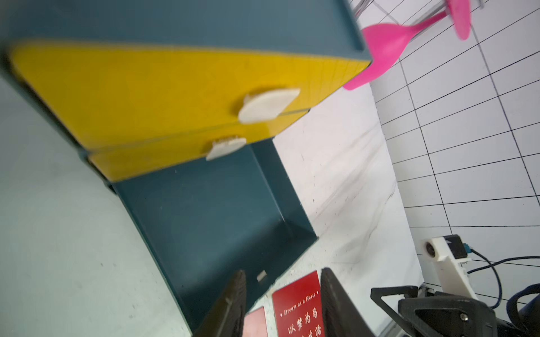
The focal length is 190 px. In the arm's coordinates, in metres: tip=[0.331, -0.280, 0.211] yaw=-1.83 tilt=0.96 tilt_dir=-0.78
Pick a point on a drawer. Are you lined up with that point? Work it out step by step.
Drawer: pixel (122, 163)
Spot straight below the gripper: (193, 252)
Gap right in the image ~ -0.079 m
Gap up in the image ~ 0.062 m
Image right, in the arm's axes = (cos(yaw), sin(yaw)) = (cos(-1.83), sin(-1.83)) = (-0.256, -0.967)
Image up, in the arm's axes = (-sin(yaw), cos(yaw)) = (0.967, -0.256)
Move = gap right * image right + gap up * image up = -0.079 * (-0.256, -0.967) + 0.062 * (0.967, -0.256) = (0.080, 0.061) m
Goal = tip + move = (0.331, -0.280) + (0.080, 0.061) = (0.411, -0.219) m
Distance to move = sqrt(0.080**2 + 0.061**2) = 0.101 m
Lined up (within 0.02 m)? 0.101 >= 0.02, so no
